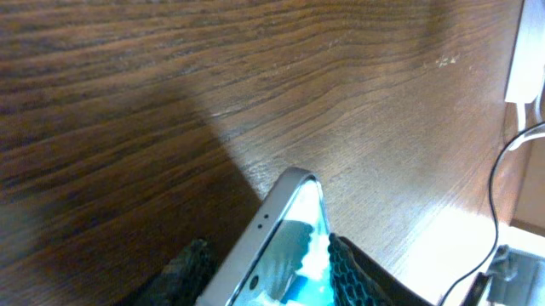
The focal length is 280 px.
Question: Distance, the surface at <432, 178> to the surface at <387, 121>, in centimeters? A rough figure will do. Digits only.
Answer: 11

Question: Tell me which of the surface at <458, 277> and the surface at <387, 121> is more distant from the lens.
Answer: surface at <458, 277>

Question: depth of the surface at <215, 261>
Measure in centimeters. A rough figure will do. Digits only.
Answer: 10

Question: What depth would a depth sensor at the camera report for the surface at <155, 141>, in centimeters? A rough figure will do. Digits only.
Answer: 8

